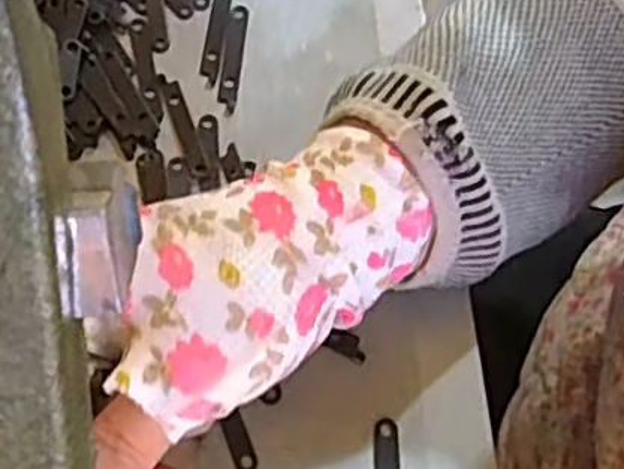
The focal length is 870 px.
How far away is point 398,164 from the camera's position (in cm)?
26.5

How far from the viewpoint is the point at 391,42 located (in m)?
0.391

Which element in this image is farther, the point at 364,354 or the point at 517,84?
the point at 364,354

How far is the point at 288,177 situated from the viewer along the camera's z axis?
10.24 inches

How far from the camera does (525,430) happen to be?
1.455 ft

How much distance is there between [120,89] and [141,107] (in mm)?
14

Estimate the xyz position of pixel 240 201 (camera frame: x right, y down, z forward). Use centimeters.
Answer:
(-2.1, -1.0, 25.2)

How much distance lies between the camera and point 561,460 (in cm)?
41.6

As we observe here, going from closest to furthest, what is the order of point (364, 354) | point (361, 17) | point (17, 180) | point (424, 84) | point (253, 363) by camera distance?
point (17, 180)
point (253, 363)
point (424, 84)
point (364, 354)
point (361, 17)

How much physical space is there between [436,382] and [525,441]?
12.2 cm

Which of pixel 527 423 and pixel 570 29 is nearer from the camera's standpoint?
pixel 570 29

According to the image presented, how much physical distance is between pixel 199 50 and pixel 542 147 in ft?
0.548

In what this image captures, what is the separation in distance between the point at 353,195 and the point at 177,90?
0.151 meters

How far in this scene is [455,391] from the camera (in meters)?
0.341

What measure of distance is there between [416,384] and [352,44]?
0.148m

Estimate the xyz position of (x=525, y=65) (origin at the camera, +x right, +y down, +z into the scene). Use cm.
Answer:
(6.8, -5.5, 28.8)

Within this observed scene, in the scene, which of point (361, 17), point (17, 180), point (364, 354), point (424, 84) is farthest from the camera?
point (361, 17)

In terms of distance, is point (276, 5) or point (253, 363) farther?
point (276, 5)

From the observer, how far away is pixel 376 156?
0.869 feet

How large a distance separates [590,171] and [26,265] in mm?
230

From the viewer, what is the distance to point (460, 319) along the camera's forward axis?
0.347 meters

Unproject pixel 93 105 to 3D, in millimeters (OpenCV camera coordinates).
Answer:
(-95, -56, 372)

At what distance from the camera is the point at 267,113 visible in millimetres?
376
